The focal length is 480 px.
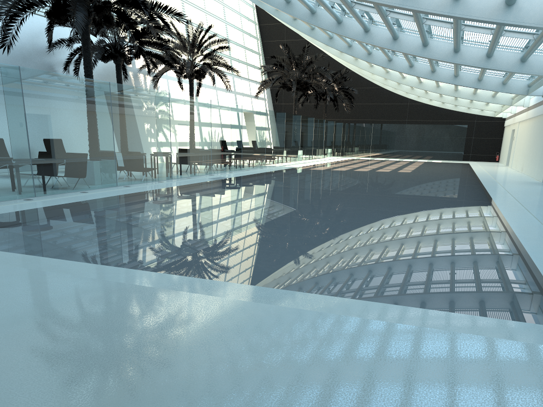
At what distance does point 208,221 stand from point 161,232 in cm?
127

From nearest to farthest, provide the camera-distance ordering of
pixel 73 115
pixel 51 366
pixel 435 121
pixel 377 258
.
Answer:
pixel 51 366 < pixel 377 258 < pixel 73 115 < pixel 435 121

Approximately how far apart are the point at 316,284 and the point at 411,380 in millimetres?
2138

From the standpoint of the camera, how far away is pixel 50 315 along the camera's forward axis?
365 centimetres

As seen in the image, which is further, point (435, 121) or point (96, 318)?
point (435, 121)

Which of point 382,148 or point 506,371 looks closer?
point 506,371

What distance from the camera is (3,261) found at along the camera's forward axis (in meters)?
5.36

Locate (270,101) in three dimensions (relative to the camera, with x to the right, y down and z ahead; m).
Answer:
(-0.05, -8.65, 43.65)

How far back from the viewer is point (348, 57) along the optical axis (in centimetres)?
2882

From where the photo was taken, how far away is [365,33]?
54.4 ft

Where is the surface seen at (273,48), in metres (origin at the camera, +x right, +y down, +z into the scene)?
(0.18, -12.88, 43.38)

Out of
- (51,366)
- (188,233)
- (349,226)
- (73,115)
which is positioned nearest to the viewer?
(51,366)

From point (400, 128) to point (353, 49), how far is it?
697 inches

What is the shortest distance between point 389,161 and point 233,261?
32.1 m

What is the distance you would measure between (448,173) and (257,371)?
2239 cm

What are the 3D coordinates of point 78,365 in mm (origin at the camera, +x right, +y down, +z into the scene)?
(-1206, 996, 2830)

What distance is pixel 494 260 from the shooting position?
608cm

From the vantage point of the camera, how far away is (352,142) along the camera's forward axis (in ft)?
133

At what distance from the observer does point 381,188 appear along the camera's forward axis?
15.3m

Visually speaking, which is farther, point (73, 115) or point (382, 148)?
point (382, 148)

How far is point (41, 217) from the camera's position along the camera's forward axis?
27.6 ft

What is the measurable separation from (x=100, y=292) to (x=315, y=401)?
256 cm

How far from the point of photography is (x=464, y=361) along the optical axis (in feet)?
9.91
